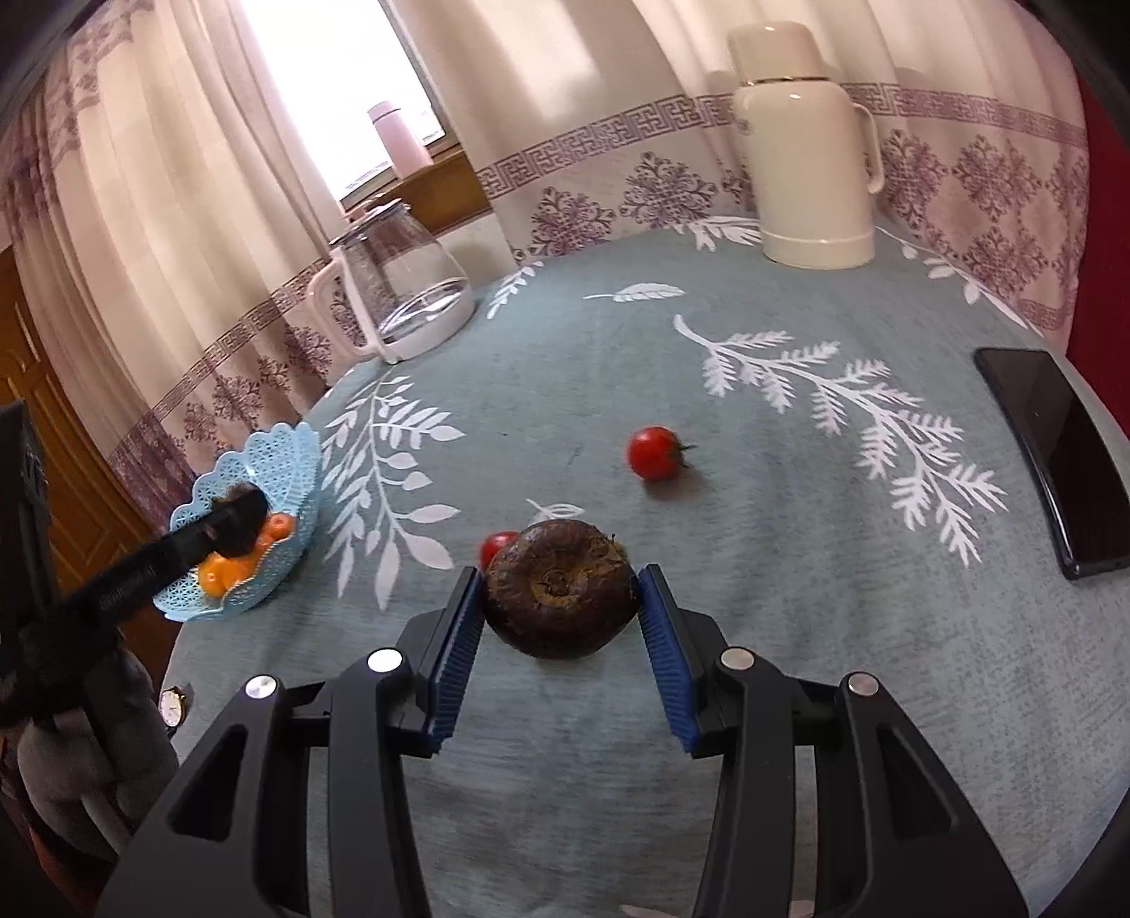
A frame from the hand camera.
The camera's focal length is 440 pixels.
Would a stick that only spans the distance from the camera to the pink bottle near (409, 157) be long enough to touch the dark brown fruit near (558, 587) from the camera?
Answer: yes
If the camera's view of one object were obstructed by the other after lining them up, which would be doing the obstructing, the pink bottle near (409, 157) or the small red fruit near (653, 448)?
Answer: the small red fruit
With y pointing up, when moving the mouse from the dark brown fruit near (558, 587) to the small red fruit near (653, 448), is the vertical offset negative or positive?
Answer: positive
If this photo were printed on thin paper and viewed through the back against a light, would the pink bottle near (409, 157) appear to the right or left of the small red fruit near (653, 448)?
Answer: right
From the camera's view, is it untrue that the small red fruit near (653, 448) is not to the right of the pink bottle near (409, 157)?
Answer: yes
